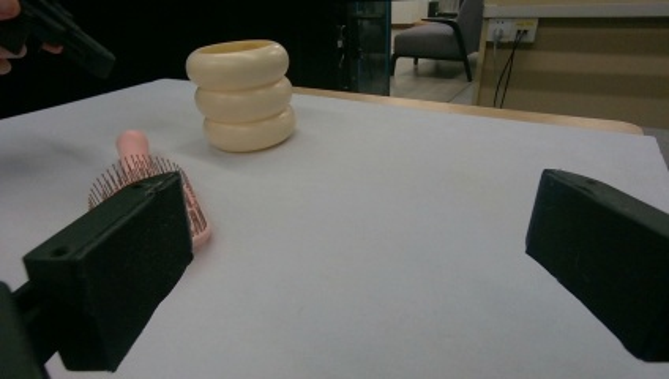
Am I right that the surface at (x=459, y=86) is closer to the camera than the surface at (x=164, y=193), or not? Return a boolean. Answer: False
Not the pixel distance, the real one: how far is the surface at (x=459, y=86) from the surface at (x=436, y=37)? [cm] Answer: Approximately 53 cm
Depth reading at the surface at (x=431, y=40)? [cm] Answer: Approximately 318 cm
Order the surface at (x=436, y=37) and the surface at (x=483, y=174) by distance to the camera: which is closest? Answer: The surface at (x=483, y=174)
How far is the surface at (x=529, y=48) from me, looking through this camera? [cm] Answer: Approximately 131 cm
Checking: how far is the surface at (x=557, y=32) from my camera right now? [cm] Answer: Approximately 124 cm
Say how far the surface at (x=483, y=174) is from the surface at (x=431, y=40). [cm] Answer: Approximately 330 cm
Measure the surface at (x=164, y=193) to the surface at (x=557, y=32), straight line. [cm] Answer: Approximately 156 cm
